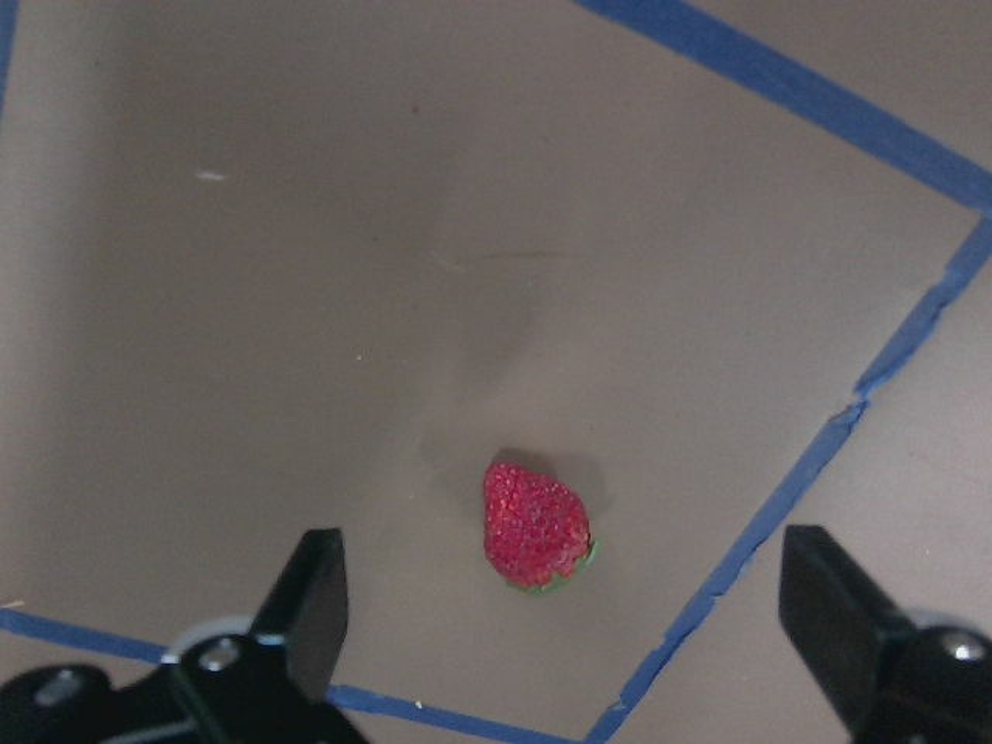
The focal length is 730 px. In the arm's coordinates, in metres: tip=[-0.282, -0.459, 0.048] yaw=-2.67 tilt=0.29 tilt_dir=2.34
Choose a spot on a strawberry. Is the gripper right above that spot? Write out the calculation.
Strawberry: at (538, 541)
Spot straight below the gripper: (534, 417)
Gap right in the picture ≈ -0.001 m
Gap up in the picture ≈ -0.024 m
Picture right, in the arm's axes = (cos(yaw), sin(yaw)) = (cos(-2.67), sin(-2.67)) = (-0.891, -0.454)
Picture up, in the arm's axes = (-sin(yaw), cos(yaw)) = (0.454, -0.891)
Move = gap right × picture right + gap up × picture up = -0.001 × (-0.891, -0.454) + (-0.024) × (0.454, -0.891) = (-0.010, 0.022) m
Target = tip + move = (-0.282, -0.459) + (-0.010, 0.022) = (-0.292, -0.437) m
Length of the move = √((-0.010)² + 0.022²) = 0.024 m
Lined up (within 0.02 m)? 0.024 ≥ 0.02, so no
